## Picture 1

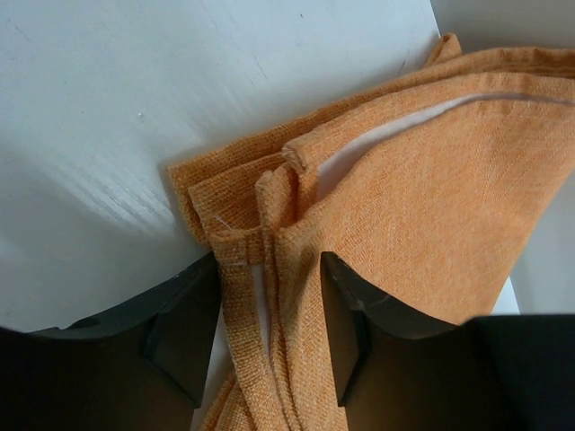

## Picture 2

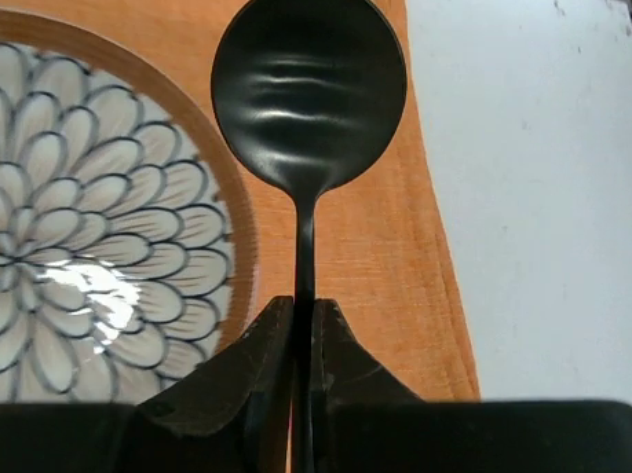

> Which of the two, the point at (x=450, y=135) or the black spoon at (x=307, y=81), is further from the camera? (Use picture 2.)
point at (x=450, y=135)
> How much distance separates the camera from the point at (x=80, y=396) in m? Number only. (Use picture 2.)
0.236
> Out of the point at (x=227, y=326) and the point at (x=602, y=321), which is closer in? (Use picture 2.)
point at (x=227, y=326)
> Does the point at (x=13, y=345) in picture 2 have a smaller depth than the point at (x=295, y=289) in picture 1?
Nope
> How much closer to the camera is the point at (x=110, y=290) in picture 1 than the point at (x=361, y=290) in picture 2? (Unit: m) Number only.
0.191
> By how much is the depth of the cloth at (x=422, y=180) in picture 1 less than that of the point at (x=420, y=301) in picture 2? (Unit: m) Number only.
0.118
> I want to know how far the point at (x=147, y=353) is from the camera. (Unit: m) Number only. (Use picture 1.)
0.068
